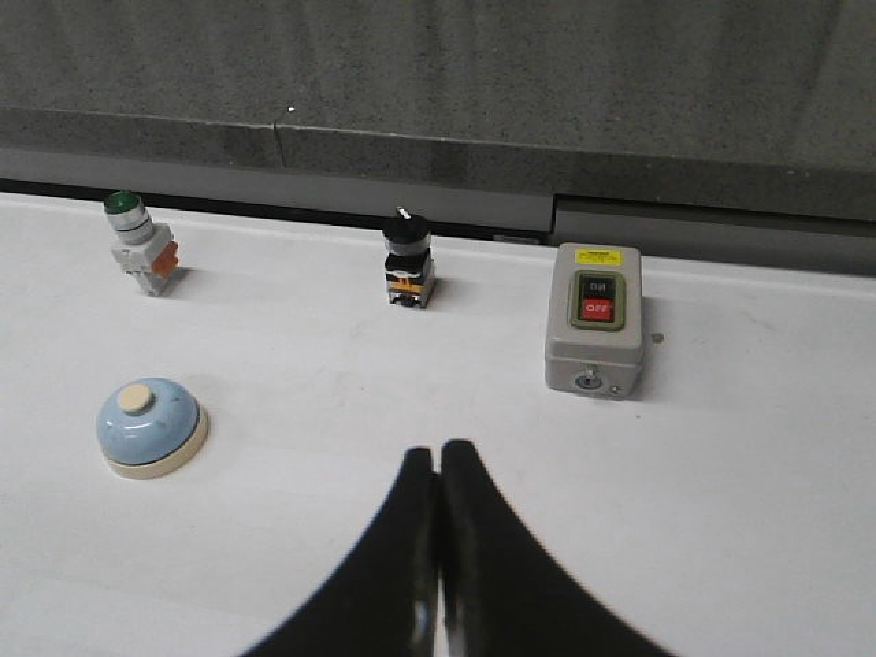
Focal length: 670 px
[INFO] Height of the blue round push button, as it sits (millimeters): 41
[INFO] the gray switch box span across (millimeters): 56
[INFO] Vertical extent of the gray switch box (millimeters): 53
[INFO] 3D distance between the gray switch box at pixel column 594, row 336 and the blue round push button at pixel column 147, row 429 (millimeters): 275
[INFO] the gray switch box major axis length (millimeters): 104
